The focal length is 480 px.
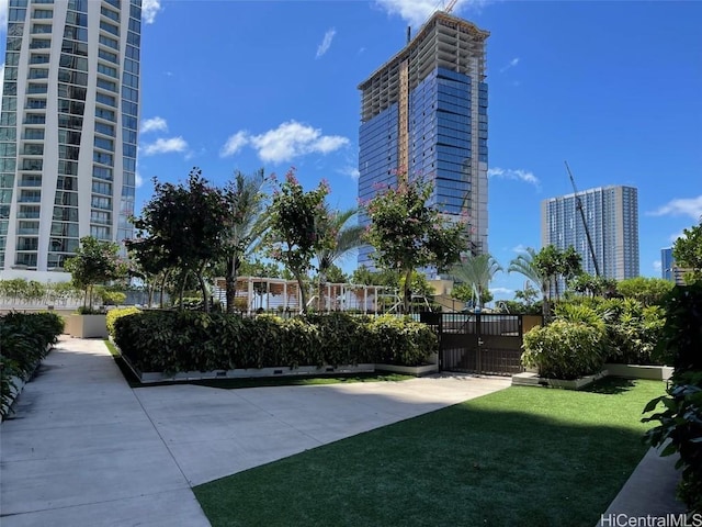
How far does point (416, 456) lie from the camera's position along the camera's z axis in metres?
5.20

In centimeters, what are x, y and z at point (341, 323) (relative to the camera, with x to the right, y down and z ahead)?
(-24, 157, 1266)

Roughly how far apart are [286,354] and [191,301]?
60.5 feet

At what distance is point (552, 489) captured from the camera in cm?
419

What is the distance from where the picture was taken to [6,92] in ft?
230

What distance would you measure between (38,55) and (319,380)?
82.5 m

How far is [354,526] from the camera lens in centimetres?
348

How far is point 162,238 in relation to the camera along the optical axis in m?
11.1

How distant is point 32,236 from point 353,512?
78874 mm

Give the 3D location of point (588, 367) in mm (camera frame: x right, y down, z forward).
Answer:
(4978, 2173, 10102)

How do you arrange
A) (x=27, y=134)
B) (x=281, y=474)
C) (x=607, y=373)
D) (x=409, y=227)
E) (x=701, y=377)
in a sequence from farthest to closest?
1. (x=27, y=134)
2. (x=409, y=227)
3. (x=607, y=373)
4. (x=281, y=474)
5. (x=701, y=377)

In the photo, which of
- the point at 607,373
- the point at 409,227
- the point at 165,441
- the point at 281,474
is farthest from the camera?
the point at 409,227

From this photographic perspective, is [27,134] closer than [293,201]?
No

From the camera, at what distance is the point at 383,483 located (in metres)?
4.35

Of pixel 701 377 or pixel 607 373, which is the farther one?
pixel 607 373

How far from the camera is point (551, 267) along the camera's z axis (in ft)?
111

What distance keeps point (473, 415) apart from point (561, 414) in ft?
4.38

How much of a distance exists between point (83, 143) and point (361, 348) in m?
74.7

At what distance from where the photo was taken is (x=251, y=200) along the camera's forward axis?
1744 cm

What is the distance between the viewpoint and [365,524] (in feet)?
11.6

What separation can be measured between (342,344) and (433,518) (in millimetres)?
8719

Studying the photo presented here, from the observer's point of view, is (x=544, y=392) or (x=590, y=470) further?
(x=544, y=392)

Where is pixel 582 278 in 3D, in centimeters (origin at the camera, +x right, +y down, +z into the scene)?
(2029, 130, 4216)
